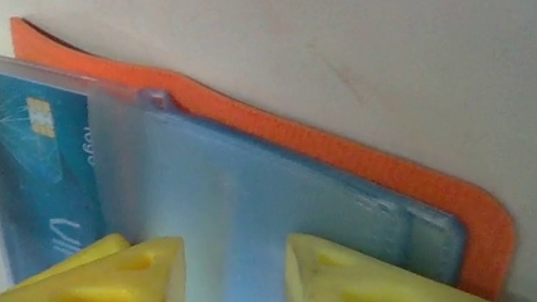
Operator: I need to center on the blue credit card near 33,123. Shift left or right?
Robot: left
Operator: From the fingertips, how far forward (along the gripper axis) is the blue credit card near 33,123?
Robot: roughly 52 millimeters
